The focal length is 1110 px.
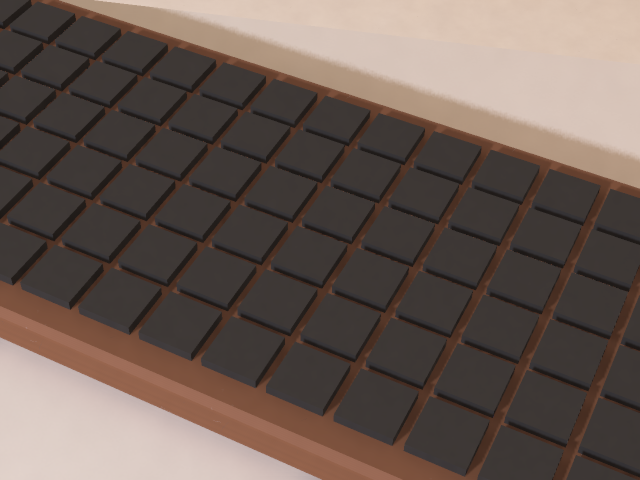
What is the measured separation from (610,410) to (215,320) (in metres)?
0.104

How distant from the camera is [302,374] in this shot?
0.929ft

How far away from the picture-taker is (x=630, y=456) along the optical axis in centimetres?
26.8

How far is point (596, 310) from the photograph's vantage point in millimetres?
300

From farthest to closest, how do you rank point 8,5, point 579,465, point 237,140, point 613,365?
point 8,5, point 237,140, point 613,365, point 579,465

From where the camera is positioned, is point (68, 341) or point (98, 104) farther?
point (98, 104)

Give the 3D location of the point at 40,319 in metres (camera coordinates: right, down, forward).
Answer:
(-0.075, 0.021, 0.298)

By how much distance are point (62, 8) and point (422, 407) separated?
20.8 cm

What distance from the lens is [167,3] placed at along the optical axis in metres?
2.058

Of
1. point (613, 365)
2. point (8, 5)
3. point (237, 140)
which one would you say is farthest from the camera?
point (8, 5)

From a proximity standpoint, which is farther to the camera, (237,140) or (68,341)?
(237,140)

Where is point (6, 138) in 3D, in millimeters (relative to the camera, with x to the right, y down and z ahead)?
(-97, -32, 346)

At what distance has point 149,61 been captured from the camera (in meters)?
0.372

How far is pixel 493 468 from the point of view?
0.869ft

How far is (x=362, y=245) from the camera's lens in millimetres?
317

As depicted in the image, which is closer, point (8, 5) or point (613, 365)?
point (613, 365)

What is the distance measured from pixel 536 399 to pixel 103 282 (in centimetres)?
11.9

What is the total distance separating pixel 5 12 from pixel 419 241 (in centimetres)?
17.6

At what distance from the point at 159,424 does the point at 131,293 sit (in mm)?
36

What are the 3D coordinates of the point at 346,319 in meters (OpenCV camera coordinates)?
(0.007, 0.021, 0.296)

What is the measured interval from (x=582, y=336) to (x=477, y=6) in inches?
72.73

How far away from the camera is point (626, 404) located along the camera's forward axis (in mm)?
282

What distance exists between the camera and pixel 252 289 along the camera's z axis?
30.3 centimetres
